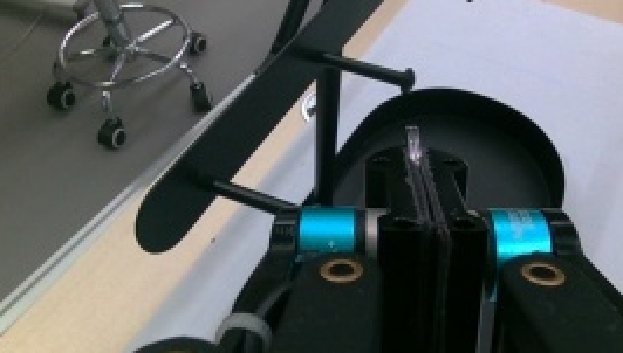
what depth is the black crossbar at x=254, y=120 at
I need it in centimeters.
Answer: About 17.3 cm.
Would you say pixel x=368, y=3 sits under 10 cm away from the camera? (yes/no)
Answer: no
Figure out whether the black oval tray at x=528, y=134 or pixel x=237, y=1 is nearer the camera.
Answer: I'd say the black oval tray at x=528, y=134.
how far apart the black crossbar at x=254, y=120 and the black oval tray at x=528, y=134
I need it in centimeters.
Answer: Roughly 27.6 cm.
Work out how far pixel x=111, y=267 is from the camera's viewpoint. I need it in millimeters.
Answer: 364 mm.
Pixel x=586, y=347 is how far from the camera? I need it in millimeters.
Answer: Approximately 55 mm.
